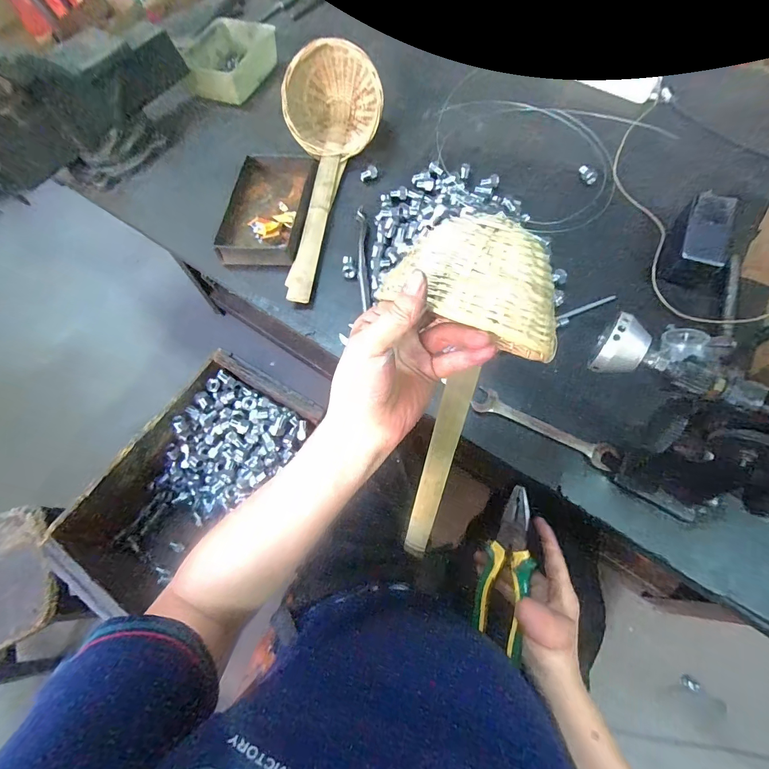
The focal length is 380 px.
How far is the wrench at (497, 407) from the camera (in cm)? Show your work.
Edges: (475, 397), (619, 464)
Actual size across the line of sight ≈ 19.3 cm
Size in pixels = sqrt((619 - 475)^2 + (464 - 397)^2) = 159 px
Distance = focal length * actual size / size in pixels = 380 * 19.3 / 159 = 46.1 cm
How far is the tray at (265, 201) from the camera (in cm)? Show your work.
Edges: (277, 156), (250, 267)
Actual size across the line of sight ≈ 20.0 cm
Size in pixels = sqrt((277 - 250)^2 + (267 - 156)^2) = 114 px
Distance = focal length * actual size / size in pixels = 380 * 20.0 / 114 = 66.7 cm
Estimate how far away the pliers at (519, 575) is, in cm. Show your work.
Edges: (518, 485), (517, 666)
Actual size across the line of sight ≈ 20.3 cm
Size in pixels = sqrt((518 - 517)^2 + (666 - 485)^2) = 181 px
Distance = focal length * actual size / size in pixels = 380 * 20.3 / 181 = 42.6 cm
